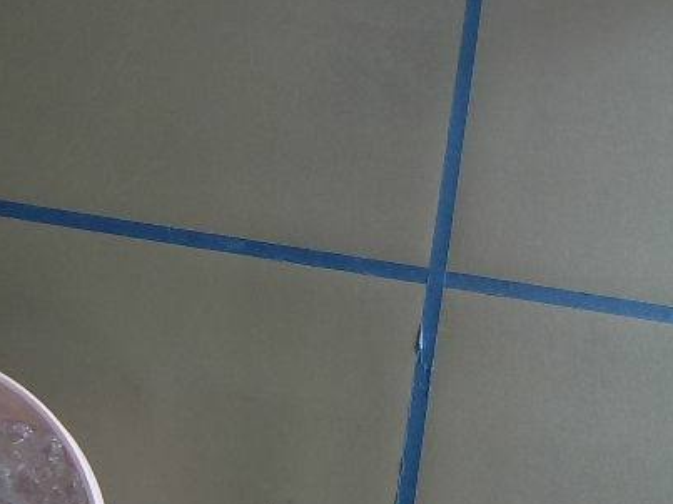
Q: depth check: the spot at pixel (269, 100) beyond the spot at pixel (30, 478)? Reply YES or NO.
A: YES
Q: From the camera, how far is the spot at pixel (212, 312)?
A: about 17.8 in
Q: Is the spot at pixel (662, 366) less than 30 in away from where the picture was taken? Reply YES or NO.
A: YES
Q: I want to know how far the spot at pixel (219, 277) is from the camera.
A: about 18.0 in
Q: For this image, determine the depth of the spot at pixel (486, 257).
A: about 18.2 in
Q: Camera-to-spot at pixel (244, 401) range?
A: about 17.3 in
